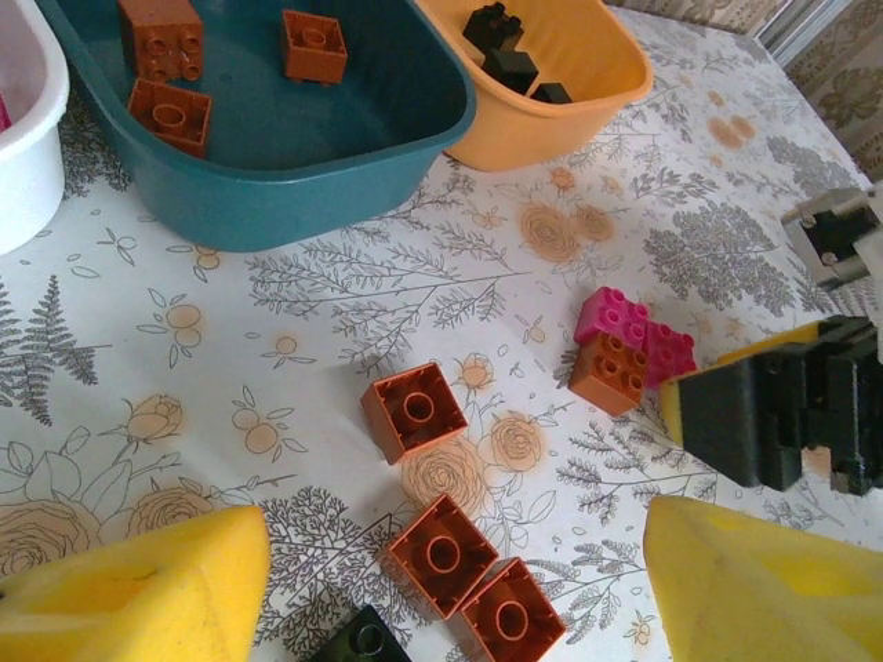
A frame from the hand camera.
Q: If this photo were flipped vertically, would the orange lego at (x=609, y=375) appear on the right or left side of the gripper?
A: right
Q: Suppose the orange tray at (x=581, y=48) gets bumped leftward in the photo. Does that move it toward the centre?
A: yes
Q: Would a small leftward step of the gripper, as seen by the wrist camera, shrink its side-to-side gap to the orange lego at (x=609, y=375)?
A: no
